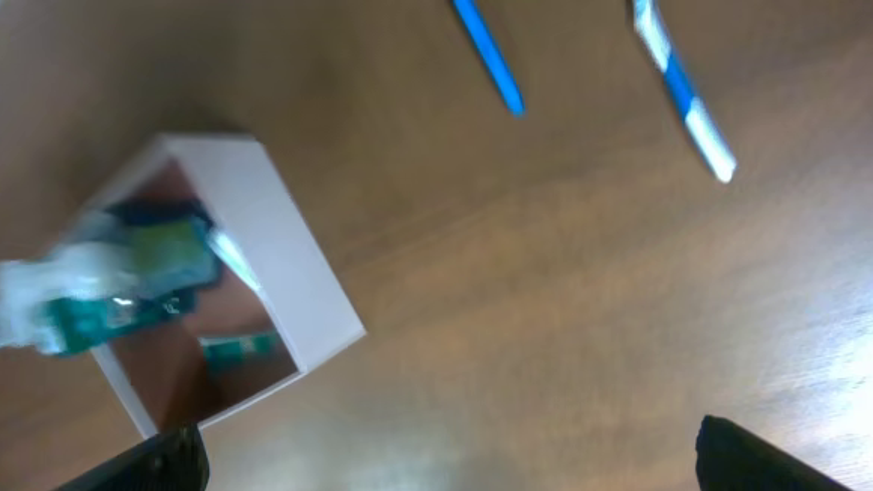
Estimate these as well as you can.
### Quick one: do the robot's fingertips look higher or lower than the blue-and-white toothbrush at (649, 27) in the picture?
lower

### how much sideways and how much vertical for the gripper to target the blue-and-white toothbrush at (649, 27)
right: 128 millimetres; up: 83 millimetres

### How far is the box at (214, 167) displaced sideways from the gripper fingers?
left: 167 millimetres

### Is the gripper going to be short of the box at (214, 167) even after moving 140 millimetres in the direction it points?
yes

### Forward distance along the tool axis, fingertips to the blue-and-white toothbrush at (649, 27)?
263 millimetres

